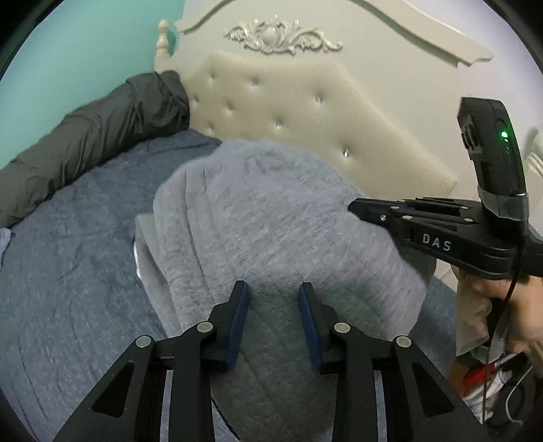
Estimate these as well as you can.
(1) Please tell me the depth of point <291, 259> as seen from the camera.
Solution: About 140 millimeters.
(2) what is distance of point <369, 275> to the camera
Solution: It's roughly 138 millimeters from the lens.
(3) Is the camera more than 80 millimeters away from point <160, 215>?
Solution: yep
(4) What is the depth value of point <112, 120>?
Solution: Maybe 494 millimeters.
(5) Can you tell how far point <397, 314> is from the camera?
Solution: Estimated at 125 millimeters.
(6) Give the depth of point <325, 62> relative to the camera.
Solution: Around 327 millimeters.
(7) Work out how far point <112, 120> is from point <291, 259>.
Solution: Roughly 795 millimeters.
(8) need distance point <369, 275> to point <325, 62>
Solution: The distance is about 438 millimeters.
